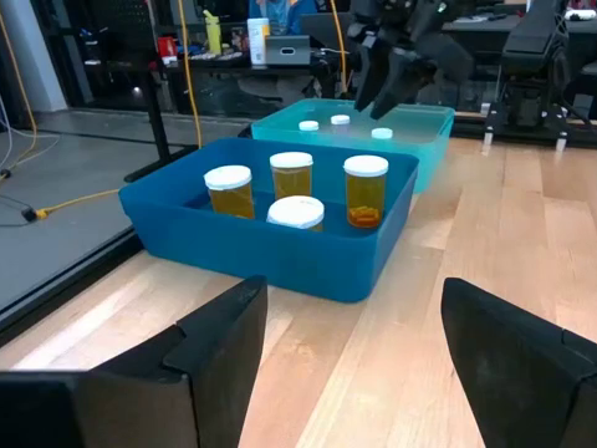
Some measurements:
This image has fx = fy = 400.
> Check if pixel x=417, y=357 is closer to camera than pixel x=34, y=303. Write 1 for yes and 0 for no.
1
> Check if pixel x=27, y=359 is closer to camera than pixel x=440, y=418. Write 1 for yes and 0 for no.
0
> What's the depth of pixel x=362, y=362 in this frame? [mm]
274 millimeters.
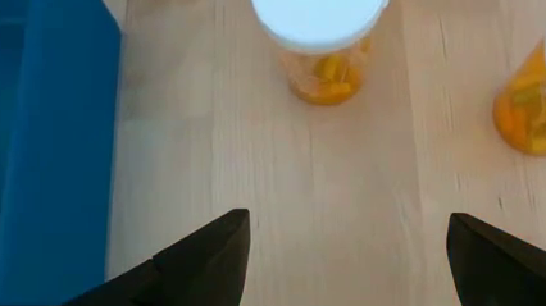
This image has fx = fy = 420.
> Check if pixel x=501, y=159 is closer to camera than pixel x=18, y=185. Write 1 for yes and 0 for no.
0
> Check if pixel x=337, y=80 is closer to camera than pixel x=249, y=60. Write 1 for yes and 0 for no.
1
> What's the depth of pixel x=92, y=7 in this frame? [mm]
190 millimeters.
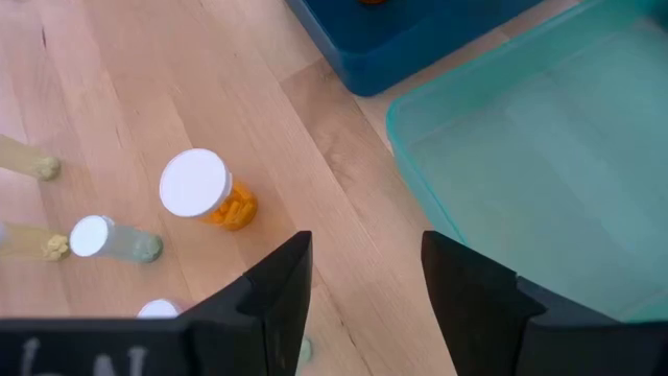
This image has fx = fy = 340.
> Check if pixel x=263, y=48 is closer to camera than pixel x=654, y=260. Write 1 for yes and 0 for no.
0
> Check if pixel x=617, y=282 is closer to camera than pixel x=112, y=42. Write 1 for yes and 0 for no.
1
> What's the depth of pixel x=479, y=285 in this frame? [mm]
70 millimeters.
